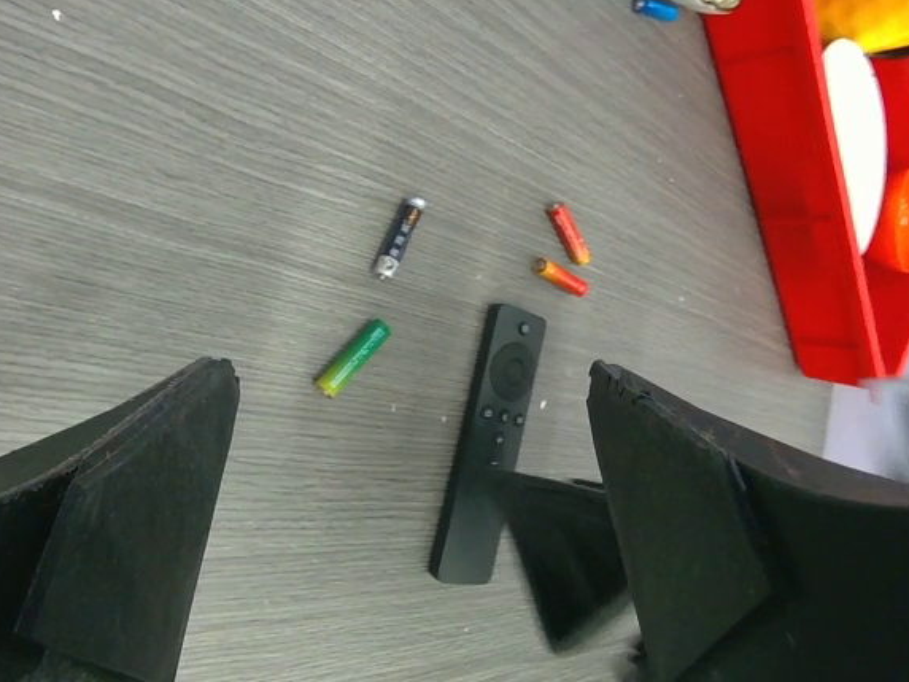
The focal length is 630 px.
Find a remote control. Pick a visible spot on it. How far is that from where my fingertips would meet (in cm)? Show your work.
Where the fingertips would meet: pixel (411, 380), depth ≈ 14.9 cm
Remote control: pixel (472, 519), depth ≈ 33.0 cm
Ahead = object depth - fingertip depth = 33.0 - 14.9 = 18.1 cm
Right of the fingertips ≈ 2.8 cm
Down from the fingertips ≈ 9.6 cm
Total distance = sqrt(ahead^2 + right^2 + down^2) = sqrt(18.1^2 + 2.8^2 + 9.6^2) = 20.7 cm
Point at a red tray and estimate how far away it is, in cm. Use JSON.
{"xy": [854, 312], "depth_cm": 53.1}
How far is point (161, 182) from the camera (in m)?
0.231
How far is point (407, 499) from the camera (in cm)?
31.4
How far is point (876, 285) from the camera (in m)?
0.683
